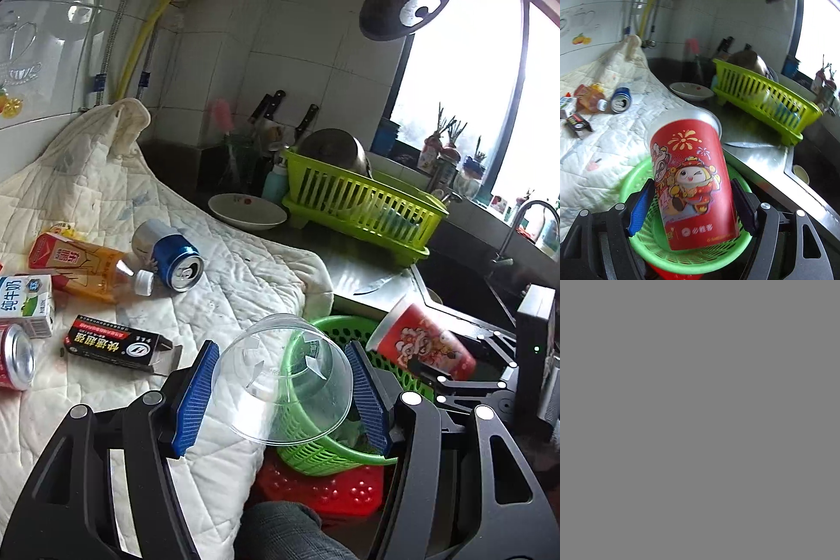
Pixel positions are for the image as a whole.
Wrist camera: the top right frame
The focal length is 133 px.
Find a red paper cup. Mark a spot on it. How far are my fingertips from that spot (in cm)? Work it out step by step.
Where the fingertips would meet: pixel (692, 183), depth ~ 12.9 cm
Red paper cup: pixel (692, 189), depth ~ 8.1 cm
Ahead = object depth - fingertip depth = 8.1 - 12.9 = -4.8 cm
Right of the fingertips ~ -0.1 cm
Down from the fingertips ~ -0.9 cm
Total distance = sqrt(ahead**2 + right**2 + down**2) = sqrt((-4.8)**2 + (-0.1)**2 + (-0.9)**2) = 4.9 cm
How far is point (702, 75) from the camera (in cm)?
65.7
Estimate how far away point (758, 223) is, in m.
0.061
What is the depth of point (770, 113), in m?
0.389
